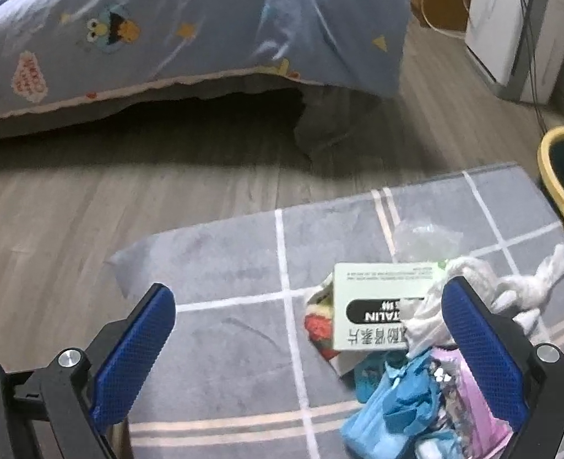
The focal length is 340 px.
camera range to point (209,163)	0.798 meters
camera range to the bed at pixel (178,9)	0.561 meters
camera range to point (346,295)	0.259 meters
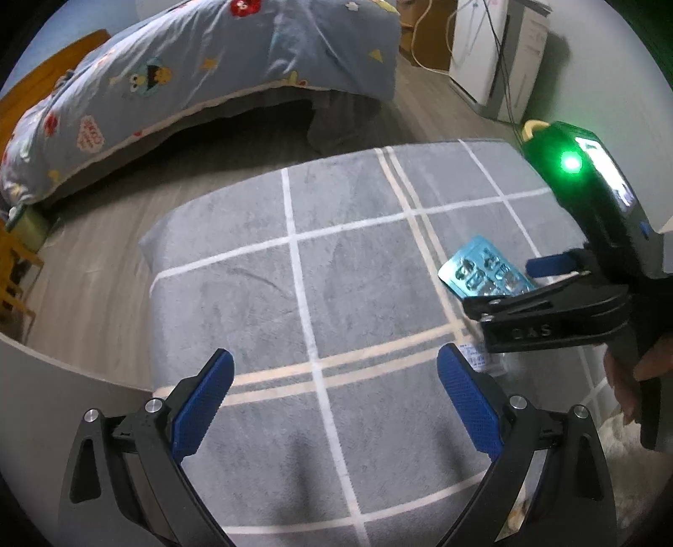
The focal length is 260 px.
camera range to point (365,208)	0.250 meters
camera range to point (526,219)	0.235 meters
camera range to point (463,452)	0.144 meters
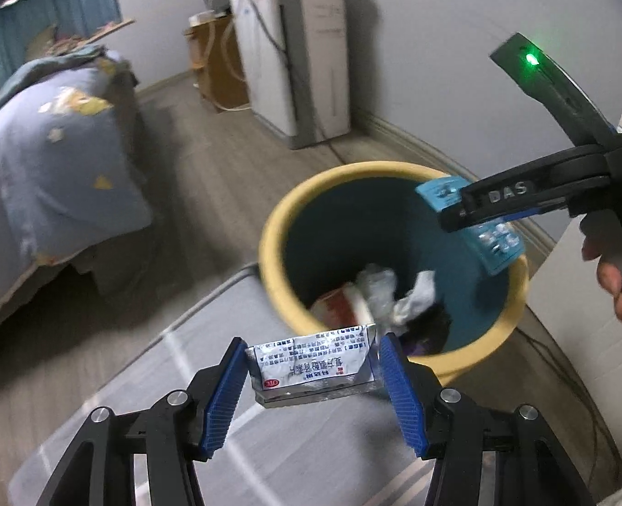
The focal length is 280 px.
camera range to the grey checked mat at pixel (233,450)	0.173 meters
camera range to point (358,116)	0.917 meters
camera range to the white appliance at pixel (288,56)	0.650 meters
